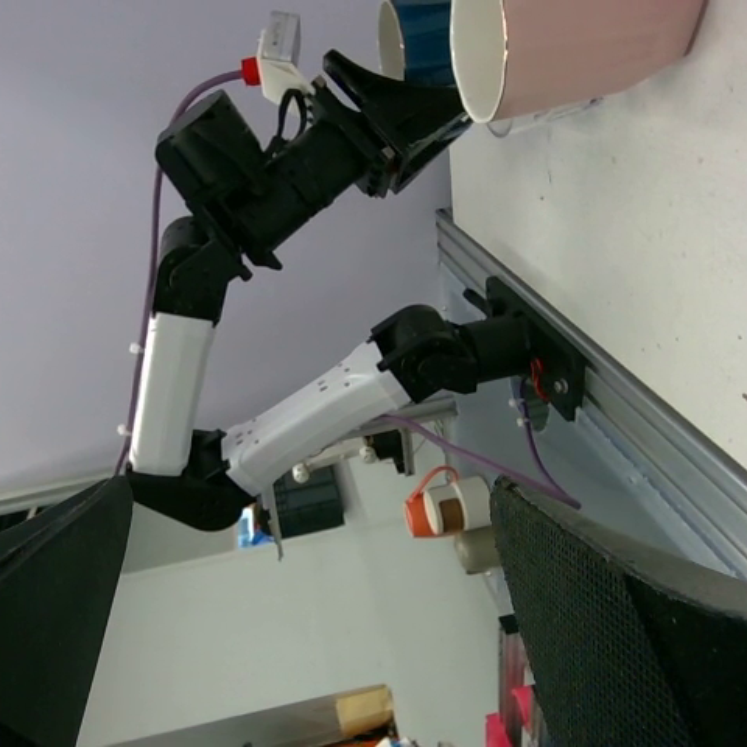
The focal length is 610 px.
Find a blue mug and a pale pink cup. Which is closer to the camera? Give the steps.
Blue mug: at (413, 35), depth ≈ 45.9 cm
Pale pink cup: at (526, 55), depth ≈ 29.6 cm
Compare the depths: 29.6 < 45.9
Closer: pale pink cup
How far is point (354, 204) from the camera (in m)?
0.820
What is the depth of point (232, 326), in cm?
88.7
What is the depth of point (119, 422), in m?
0.941
